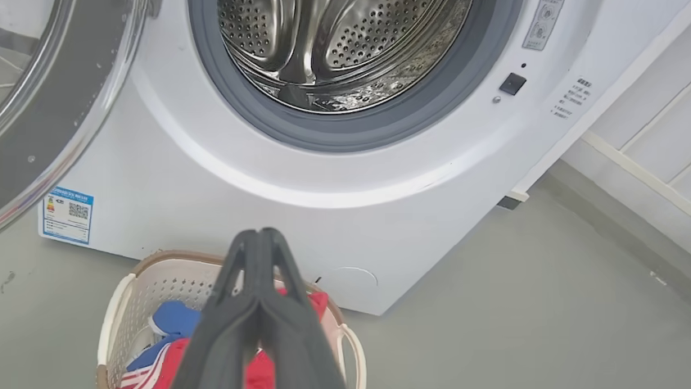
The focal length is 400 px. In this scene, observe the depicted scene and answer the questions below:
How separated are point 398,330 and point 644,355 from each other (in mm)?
773

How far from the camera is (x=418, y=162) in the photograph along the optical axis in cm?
56.3

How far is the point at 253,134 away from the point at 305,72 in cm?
39.5

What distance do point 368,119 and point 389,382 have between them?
458 mm

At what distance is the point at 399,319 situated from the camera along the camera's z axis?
82.9 cm

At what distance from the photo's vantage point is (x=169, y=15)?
40.1 cm

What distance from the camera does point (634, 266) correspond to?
1570 mm

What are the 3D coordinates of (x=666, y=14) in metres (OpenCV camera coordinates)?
(0.323, -0.182, 0.455)

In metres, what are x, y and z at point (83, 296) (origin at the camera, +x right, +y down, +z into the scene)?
(-0.388, 0.153, 0.540)

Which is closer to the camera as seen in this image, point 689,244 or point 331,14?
point 331,14

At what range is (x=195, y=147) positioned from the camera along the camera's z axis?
0.496m

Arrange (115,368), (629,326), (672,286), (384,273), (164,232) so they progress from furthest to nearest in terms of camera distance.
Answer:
1. (672,286)
2. (629,326)
3. (384,273)
4. (164,232)
5. (115,368)

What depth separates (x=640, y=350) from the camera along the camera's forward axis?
1151 millimetres

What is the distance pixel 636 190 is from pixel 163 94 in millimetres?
1932

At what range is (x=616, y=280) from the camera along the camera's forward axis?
4.625 ft

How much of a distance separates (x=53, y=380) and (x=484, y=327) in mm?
831

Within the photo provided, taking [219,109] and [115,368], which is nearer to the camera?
[115,368]

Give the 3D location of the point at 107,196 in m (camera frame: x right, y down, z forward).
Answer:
(-0.326, 0.001, 0.511)

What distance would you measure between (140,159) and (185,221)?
11.7cm

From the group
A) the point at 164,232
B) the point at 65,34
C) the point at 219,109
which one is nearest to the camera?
the point at 65,34

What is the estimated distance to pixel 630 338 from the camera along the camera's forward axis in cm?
117.7

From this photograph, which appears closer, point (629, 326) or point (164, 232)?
point (164, 232)

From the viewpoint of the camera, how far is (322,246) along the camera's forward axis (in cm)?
62.4
